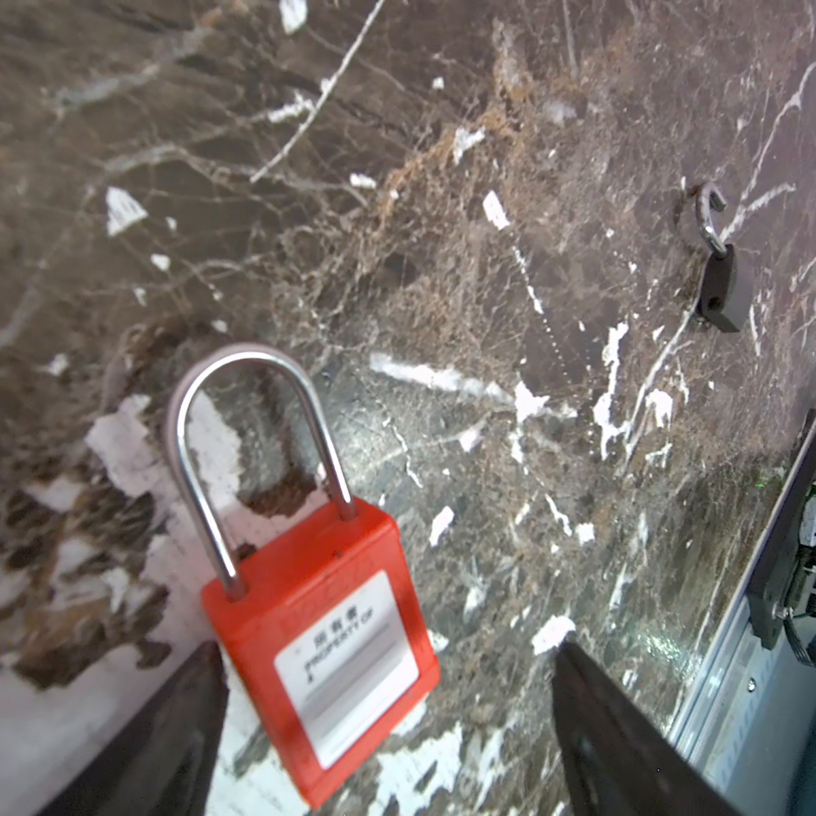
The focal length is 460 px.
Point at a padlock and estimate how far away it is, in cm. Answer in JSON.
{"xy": [313, 610], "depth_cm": 8.8}
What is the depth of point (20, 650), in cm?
7.8
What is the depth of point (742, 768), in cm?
35.5
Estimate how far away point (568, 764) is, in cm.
8.7
